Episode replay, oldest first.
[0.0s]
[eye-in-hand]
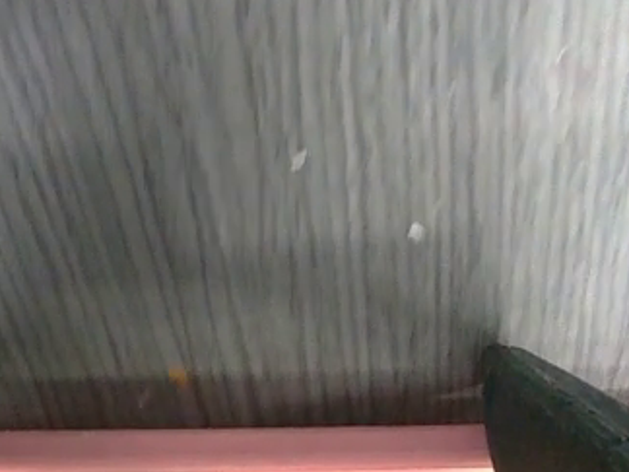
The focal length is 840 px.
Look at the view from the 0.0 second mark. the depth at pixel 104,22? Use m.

0.112 m

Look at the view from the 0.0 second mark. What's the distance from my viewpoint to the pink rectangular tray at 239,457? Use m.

0.151 m

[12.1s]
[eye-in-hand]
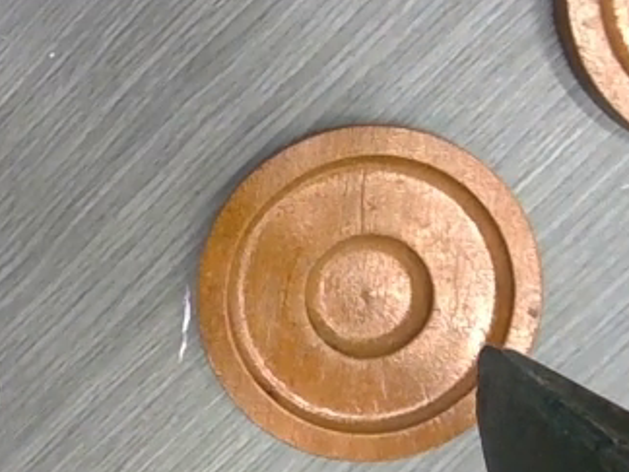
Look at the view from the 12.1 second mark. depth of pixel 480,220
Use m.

0.266 m

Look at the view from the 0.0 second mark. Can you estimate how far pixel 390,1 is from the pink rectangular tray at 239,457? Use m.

0.084 m

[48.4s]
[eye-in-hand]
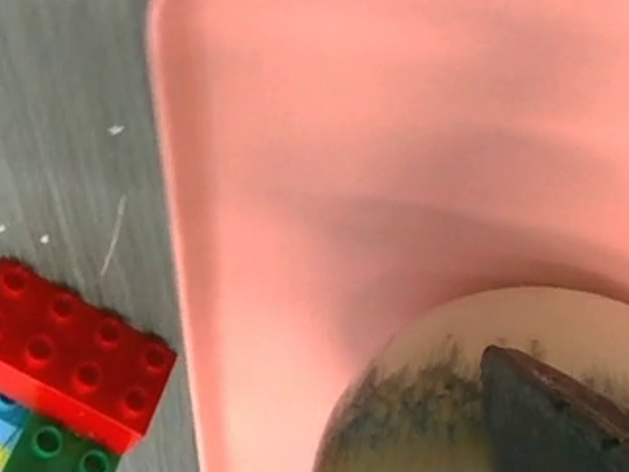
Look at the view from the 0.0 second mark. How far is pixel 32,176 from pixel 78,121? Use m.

0.012 m

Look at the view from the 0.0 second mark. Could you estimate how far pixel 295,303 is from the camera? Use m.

0.144 m

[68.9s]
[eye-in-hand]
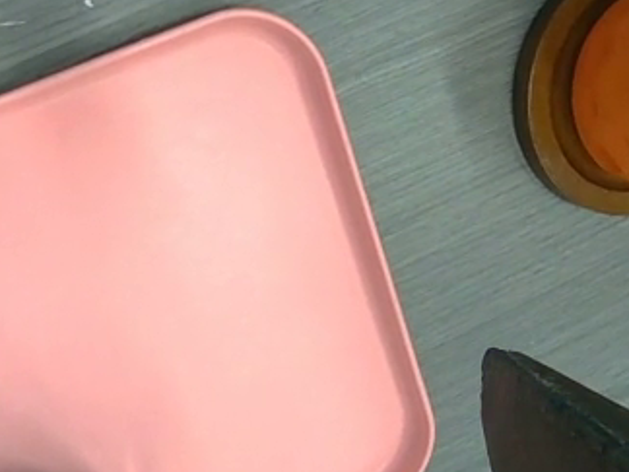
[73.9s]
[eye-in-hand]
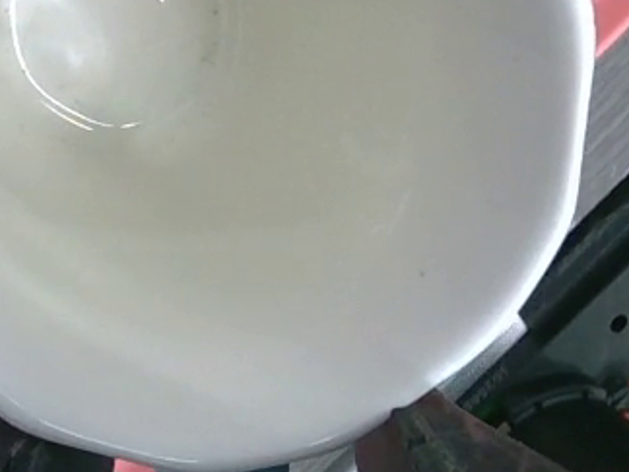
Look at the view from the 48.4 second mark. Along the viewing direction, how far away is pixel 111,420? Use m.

0.244 m

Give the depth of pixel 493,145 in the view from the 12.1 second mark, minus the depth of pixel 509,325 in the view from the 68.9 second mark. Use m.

-0.112 m

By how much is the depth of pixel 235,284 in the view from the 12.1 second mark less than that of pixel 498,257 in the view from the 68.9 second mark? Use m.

0.110 m

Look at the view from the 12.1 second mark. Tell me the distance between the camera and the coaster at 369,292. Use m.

0.271 m

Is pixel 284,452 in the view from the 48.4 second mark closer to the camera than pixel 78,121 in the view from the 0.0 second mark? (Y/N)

N

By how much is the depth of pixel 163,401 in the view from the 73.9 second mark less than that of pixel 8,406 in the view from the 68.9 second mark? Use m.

0.207 m

